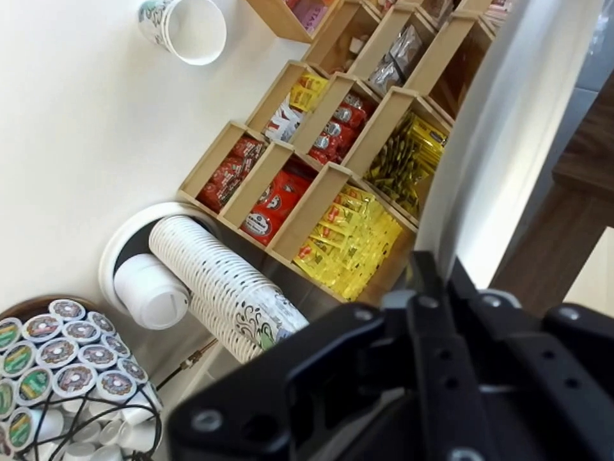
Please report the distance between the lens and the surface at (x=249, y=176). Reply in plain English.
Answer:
The surface at (x=249, y=176) sits about 78.4 cm away.
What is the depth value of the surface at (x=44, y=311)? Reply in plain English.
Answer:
About 75.1 cm from the camera.
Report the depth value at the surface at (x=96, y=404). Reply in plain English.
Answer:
61.8 cm.
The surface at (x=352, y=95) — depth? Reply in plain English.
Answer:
Approximately 82.0 cm.
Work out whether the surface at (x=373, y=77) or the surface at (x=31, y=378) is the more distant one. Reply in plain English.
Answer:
The surface at (x=373, y=77) is farther.
